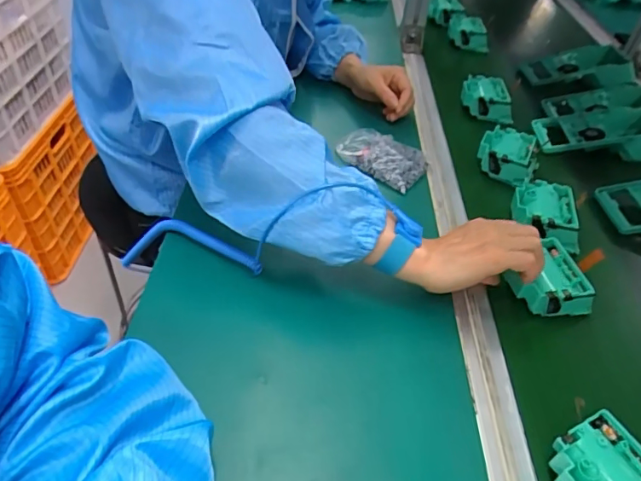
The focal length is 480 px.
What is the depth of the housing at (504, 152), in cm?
65.6
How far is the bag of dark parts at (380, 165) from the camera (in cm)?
64.7
